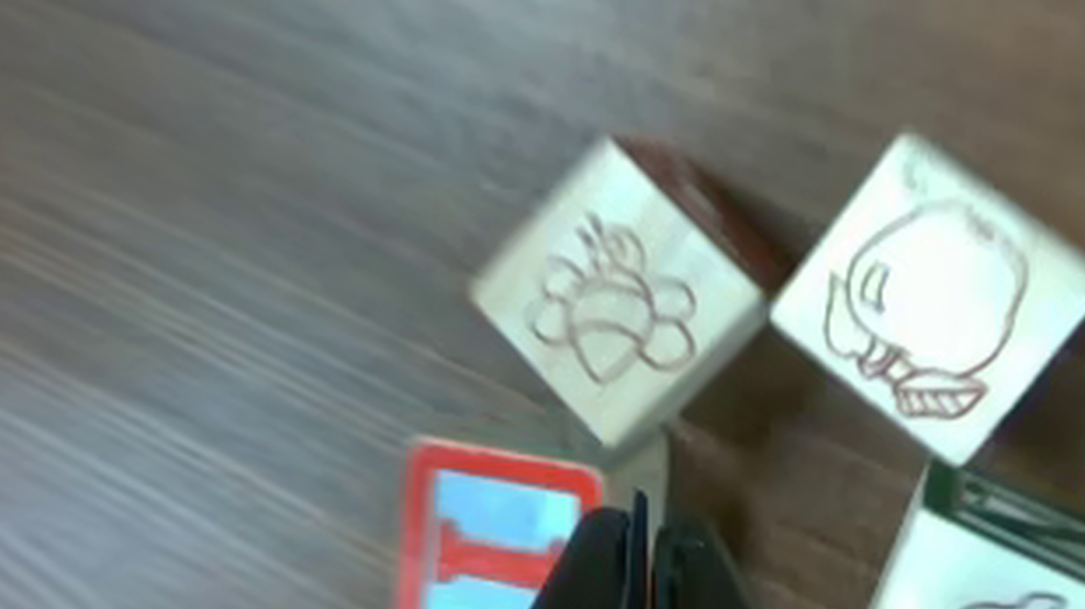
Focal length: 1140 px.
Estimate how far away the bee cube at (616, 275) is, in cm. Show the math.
True size: about 3.2 cm
Opposite edges: (546, 205), (714, 373)
Size in the image = sqrt((714 - 546)^2 + (373 - 205)^2) = 238 px
Distance from the camera = focal length * true size / size in the image = 1140 * 3.2 / 238 = 15.3 cm
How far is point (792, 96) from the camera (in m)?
0.175
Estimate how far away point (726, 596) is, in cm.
7.5
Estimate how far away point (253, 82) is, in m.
0.205
